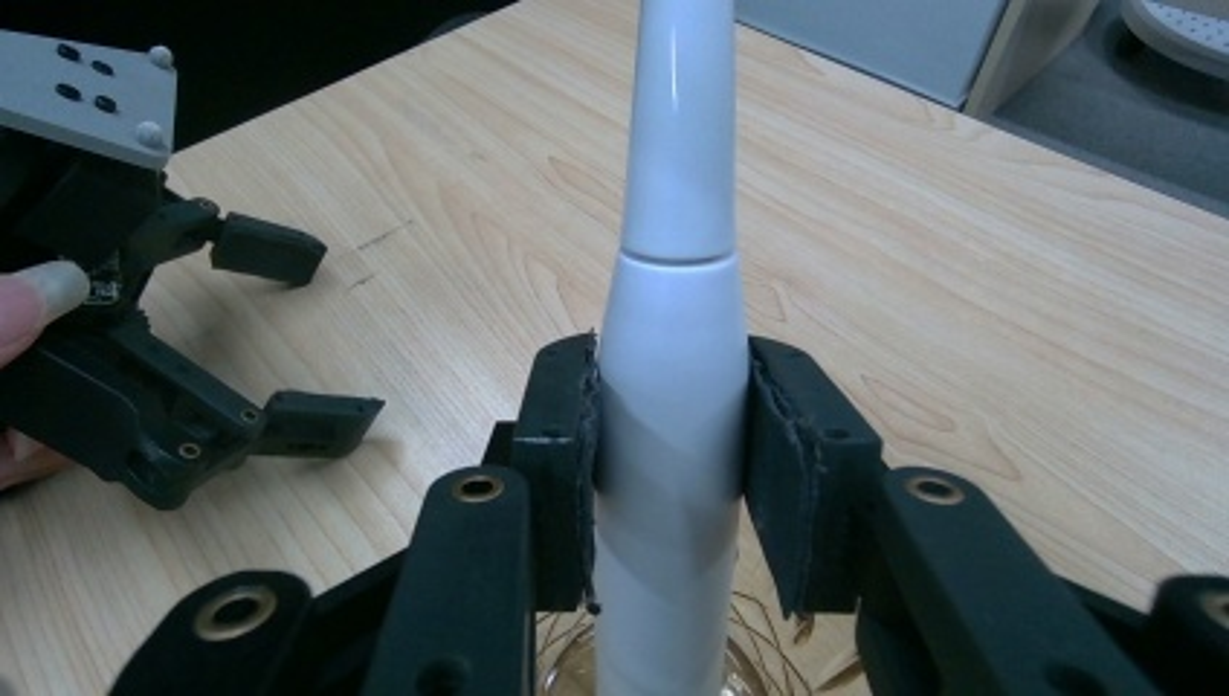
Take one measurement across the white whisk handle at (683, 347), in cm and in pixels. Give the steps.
Physical size ~ 2.2 cm
Edges: (598, 346), (746, 349)
Size in pixels = sqrt((746 - 598)**2 + (349 - 346)**2) = 148 px
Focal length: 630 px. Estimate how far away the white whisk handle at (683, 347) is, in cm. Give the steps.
Depth = focal length * physical size / size in pixels = 630 * 2.2 / 148 = 9.4 cm
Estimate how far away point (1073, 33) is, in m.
1.37
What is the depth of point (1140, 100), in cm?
128.5
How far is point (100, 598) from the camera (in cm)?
19.8
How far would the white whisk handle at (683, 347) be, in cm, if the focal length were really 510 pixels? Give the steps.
Depth = focal length * physical size / size in pixels = 510 * 2.2 / 148 = 7.6 cm
